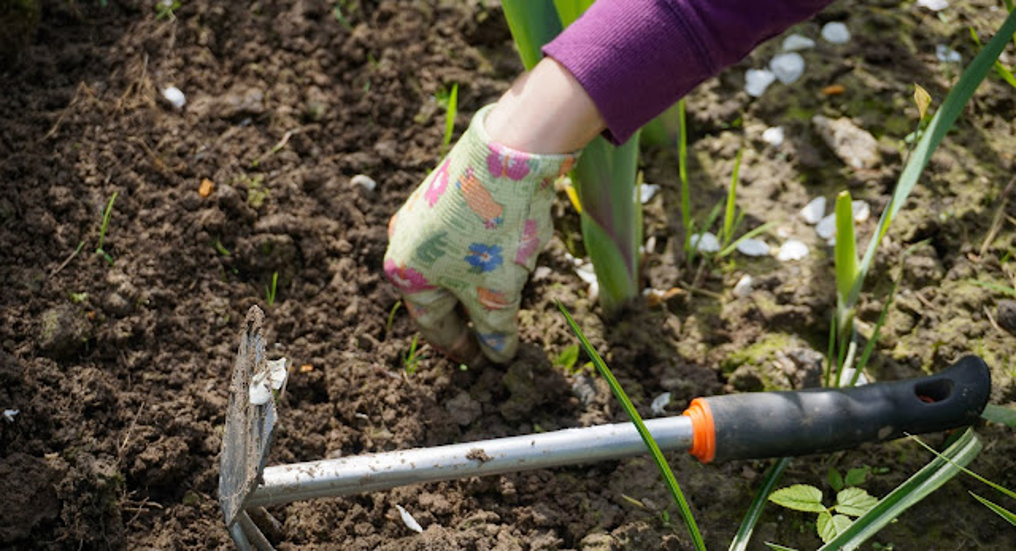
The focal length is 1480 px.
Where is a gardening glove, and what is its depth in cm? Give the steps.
Location: (473, 243)
Edges: (442, 348), (489, 107)
Size in pixels = sqrt((489 - 442)**2 + (348 - 107)**2) = 246 px
Actual size ~ 12.0 cm
Depth = focal length * actual size / size in pixels = 1480 * 12.0 / 246 = 72.2 cm
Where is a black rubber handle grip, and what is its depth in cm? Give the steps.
Location: (848, 413)
Edges: (718, 432), (988, 391)
Size in pixels = sqrt((988 - 718)**2 + (432 - 391)**2) = 273 px
Actual size ~ 13.0 cm
Depth = focal length * actual size / size in pixels = 1480 * 13.0 / 273 = 70.5 cm
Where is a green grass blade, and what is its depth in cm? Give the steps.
Location: (685, 181)
Edges: (680, 102), (689, 262)
Size in pixels = sqrt((689 - 680)**2 + (262 - 102)**2) = 160 px
Actual size ~ 8.7 cm
Depth = focal length * actual size / size in pixels = 1480 * 8.7 / 160 = 80.5 cm
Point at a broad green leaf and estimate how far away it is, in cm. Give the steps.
Location: (934, 138)
Edges: (848, 300), (1013, 11)
Size in pixels = sqrt((1013 - 848)**2 + (300 - 11)**2) = 333 px
Actual size ~ 15.8 cm
Depth = focal length * actual size / size in pixels = 1480 * 15.8 / 333 = 70.2 cm
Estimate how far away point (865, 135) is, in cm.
86.3
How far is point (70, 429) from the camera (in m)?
0.71
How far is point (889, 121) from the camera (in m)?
0.87
